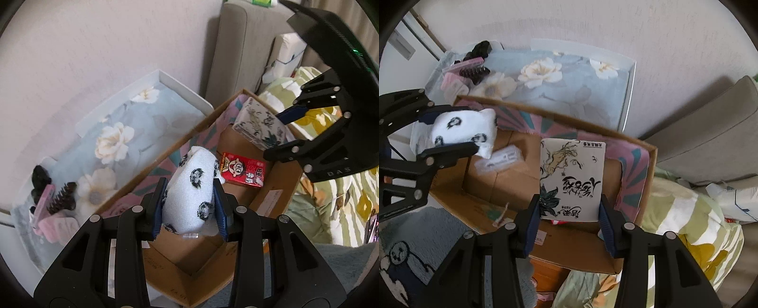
[request] How far away from the viewer does pixel [500, 133] sit?
[A] 353 millimeters
[B] 243 millimeters
[reply] B
[request] Can you tell how far pixel [564, 159] is from the camera?
[A] 108 millimeters
[B] 74 millimeters
[reply] A
[request] I'd like the distance from the camera to pixel [518, 238].
[A] 70 millimeters
[B] 103 millimeters
[reply] A
[request] Roughly how far is pixel [552, 189] from pixel [500, 133] in the actual scene?
[A] 289 millimeters
[B] 188 millimeters
[reply] B
[request] In this image, which is closer: pixel [614, 101] or pixel [491, 189]?
[A] pixel [614, 101]
[B] pixel [491, 189]
[reply] B
